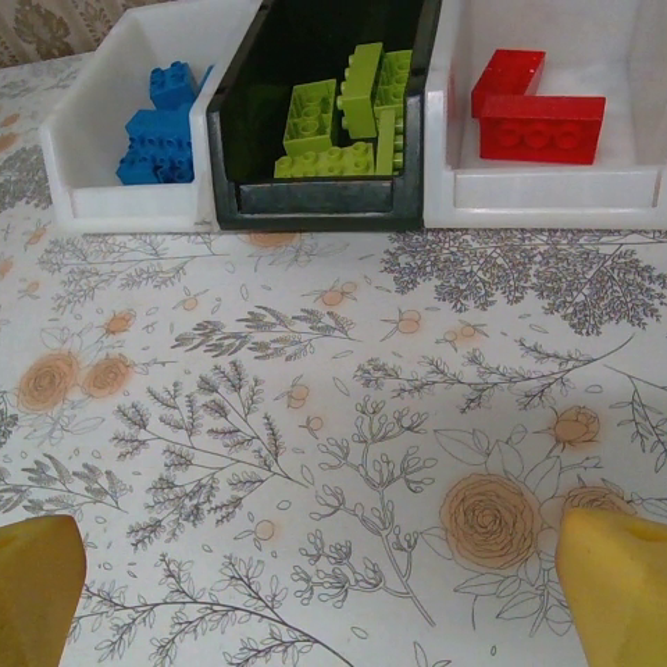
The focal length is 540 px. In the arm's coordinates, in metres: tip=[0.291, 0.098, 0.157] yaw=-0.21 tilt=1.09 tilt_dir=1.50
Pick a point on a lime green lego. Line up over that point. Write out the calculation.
Lime green lego: pixel (360, 77)
Going straight down, the gripper lands at: (416, 643)
Error right in the picture ≈ 0.008 m (measured parallel to the ground, though from here the point appears left of the landing spot)
Error up in the picture ≈ 0.322 m
Picture right, in the arm's axes = (cos(yaw), sin(yaw)) = (cos(-0.21), sin(-0.21)) = (0.978, -0.208)
Picture up, in the arm's axes = (-sin(yaw), cos(yaw)) = (0.208, 0.978)
Move = error right × picture right + error up × picture up = 0.008 × (0.978, -0.208) + 0.322 × (0.208, 0.978) = (0.075, 0.313) m
New position = tip + move = (0.291, 0.098) + (0.075, 0.313) = (0.366, 0.411) m
Distance to move = √(0.075² + 0.313²) = 0.322 m
Lined up already (within 0.02 m)? 0.322 ≥ 0.02, so no
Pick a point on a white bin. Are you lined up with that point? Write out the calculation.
White bin: pixel (641, 54)
Going straight down, the gripper lands at: (416, 643)
Error right in the picture ≈ 0.168 m
Error up in the picture ≈ 0.283 m
Picture right, in the arm's axes = (cos(yaw), sin(yaw)) = (cos(-0.21), sin(-0.21)) = (0.978, -0.208)
Picture up, in the arm's axes = (-sin(yaw), cos(yaw)) = (0.208, 0.978)
Move = error right × picture right + error up × picture up = 0.168 × (0.978, -0.208) + 0.283 × (0.208, 0.978) = (0.223, 0.242) m
New position = tip + move = (0.291, 0.098) + (0.223, 0.242) = (0.514, 0.340) m
Distance to move = √(0.223² + 0.242²) = 0.329 m
Lined up (within 0.02 m)? 0.329 ≥ 0.02, so no
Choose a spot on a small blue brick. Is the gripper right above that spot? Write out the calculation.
Small blue brick: pixel (173, 86)
Going straight down, the gripper lands at: (416, 643)
Error right in the picture ≈ -0.129 m
Error up in the picture ≈ 0.358 m
Picture right, in the arm's axes = (cos(yaw), sin(yaw)) = (cos(-0.21), sin(-0.21)) = (0.978, -0.208)
Picture up, in the arm's axes = (-sin(yaw), cos(yaw)) = (0.208, 0.978)
Move = error right × picture right + error up × picture up = -0.129 × (0.978, -0.208) + 0.358 × (0.208, 0.978) = (-0.052, 0.377) m
New position = tip + move = (0.291, 0.098) + (-0.052, 0.377) = (0.239, 0.475) m
Distance to move = √((-0.052)² + 0.377²) = 0.381 m
Lined up (within 0.02 m)? 0.381 ≥ 0.02, so no
